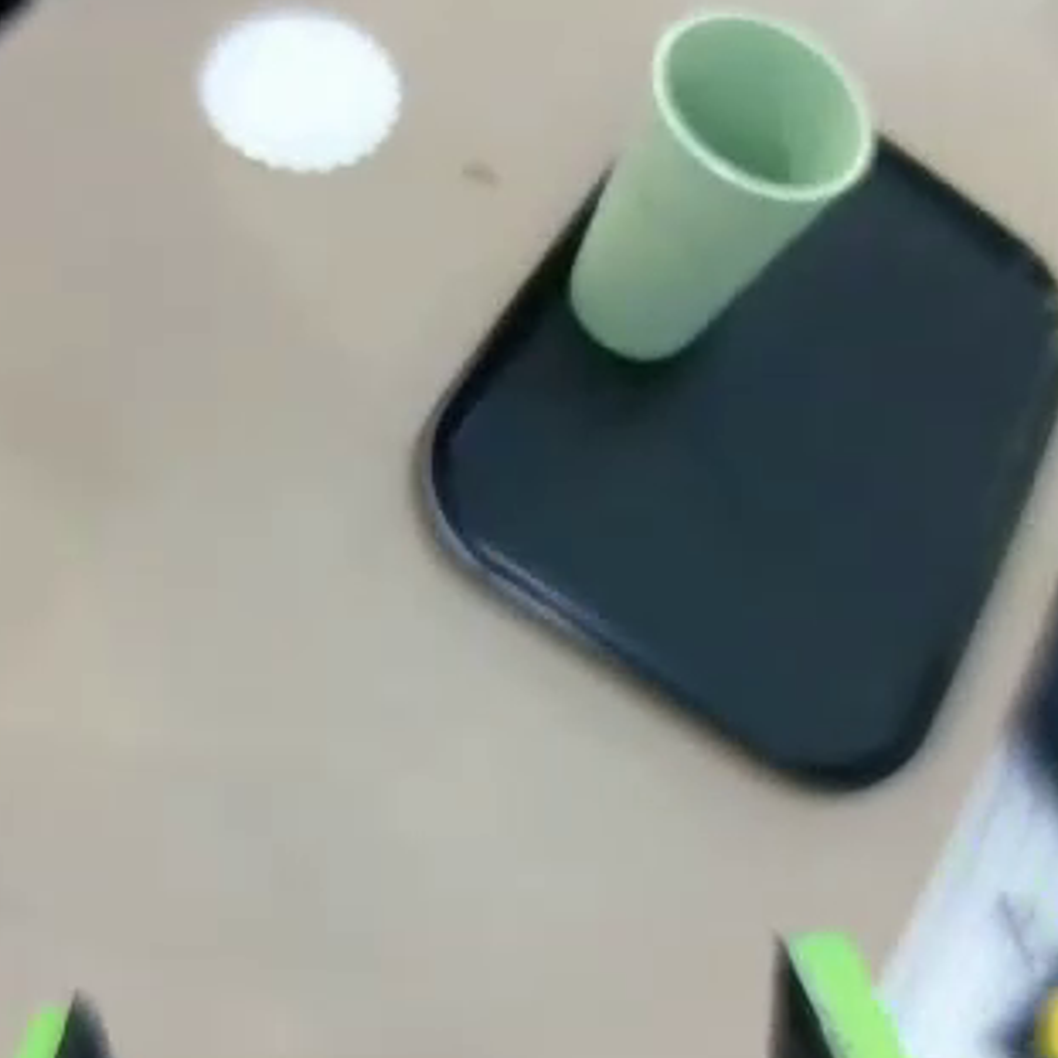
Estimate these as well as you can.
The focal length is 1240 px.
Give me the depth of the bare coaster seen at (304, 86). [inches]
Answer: Roughly 23.2 in.
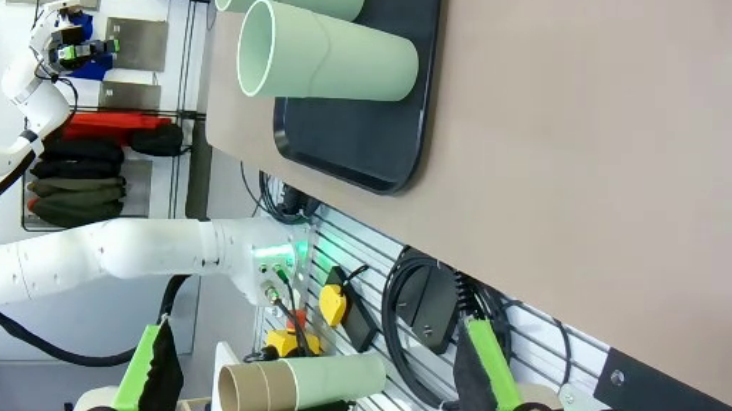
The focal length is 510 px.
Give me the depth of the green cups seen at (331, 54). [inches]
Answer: Roughly 17.1 in.
